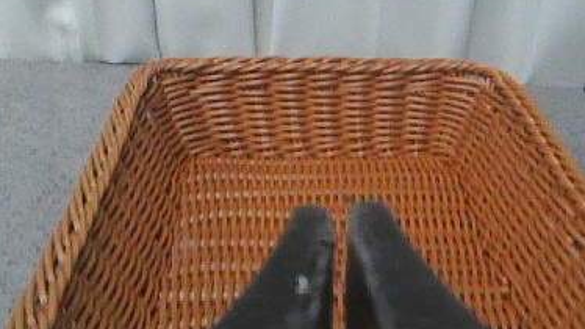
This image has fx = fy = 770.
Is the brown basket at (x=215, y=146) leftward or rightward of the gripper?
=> Confirmed: left.
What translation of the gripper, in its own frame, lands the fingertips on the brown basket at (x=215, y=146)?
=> It's 7.4 centimetres to the left, 14.3 centimetres down and 35.1 centimetres forward in the gripper's frame.
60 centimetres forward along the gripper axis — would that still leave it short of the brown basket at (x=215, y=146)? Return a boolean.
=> False
